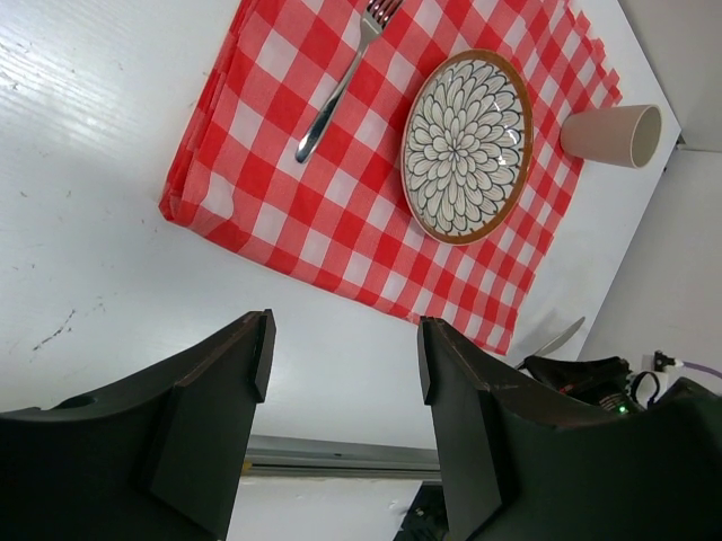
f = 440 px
**Question:** Measure the straight-line distance from the point at x=114, y=324 to the point at x=587, y=118.
A) 61 cm
B) 96 cm
**Answer:** A

**Question:** Measure the straight-line distance from the point at x=56, y=329 to the point at x=601, y=26.
A) 121 cm
B) 73 cm
C) 199 cm
D) 327 cm
**Answer:** B

**Question:** Measure the straight-line distance from the point at x=622, y=149 to the point at x=397, y=491.
A) 127 cm
B) 55 cm
C) 84 cm
D) 194 cm
**Answer:** B

**Question:** From the camera's point of view, is the point at x=56, y=329 more than 75 cm away?
A) No
B) Yes
**Answer:** A

**Question:** Along the viewing direction, how far away is the point at x=587, y=118?
A) 36 cm
B) 22 cm
C) 14 cm
D) 59 cm
**Answer:** D

**Question:** How far away from the viewer does the point at x=114, y=324 sit?
A) 107 cm
B) 62 cm
C) 35 cm
D) 20 cm
**Answer:** C

